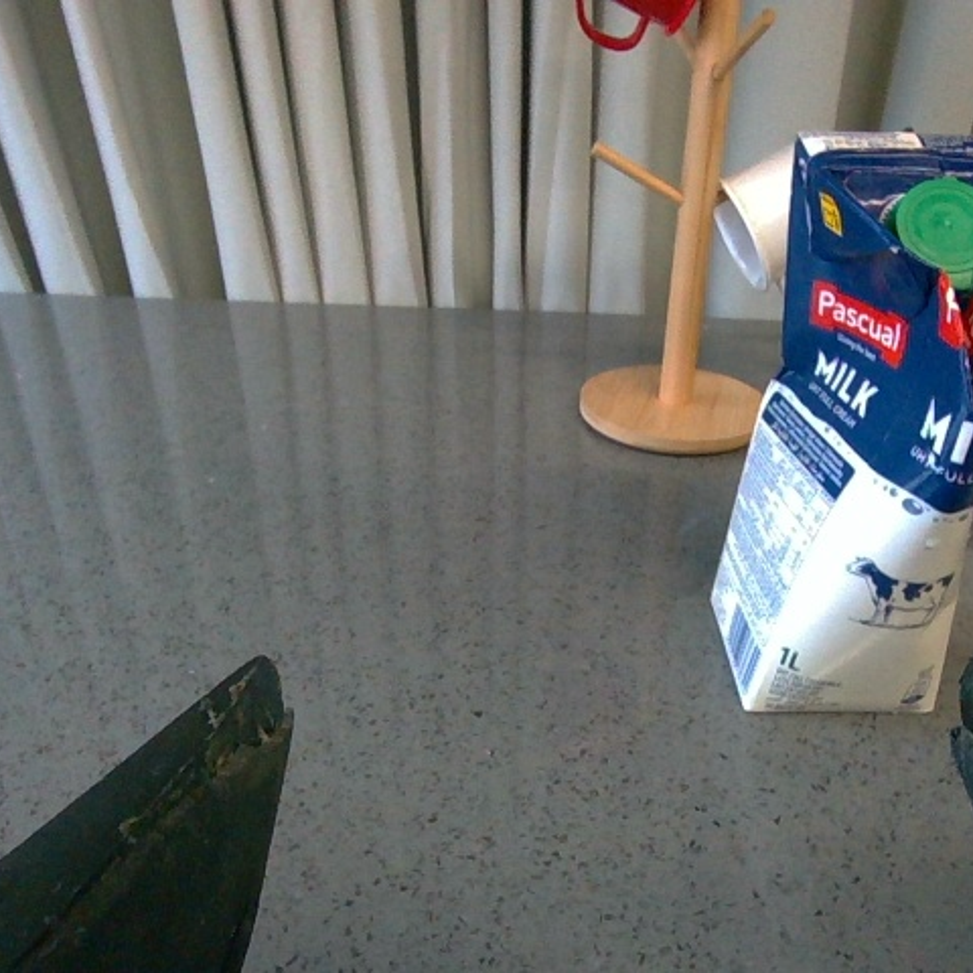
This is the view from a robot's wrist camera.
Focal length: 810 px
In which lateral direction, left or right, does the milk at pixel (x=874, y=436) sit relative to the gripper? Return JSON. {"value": "right"}
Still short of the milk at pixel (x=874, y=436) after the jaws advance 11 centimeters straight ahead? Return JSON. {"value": true}
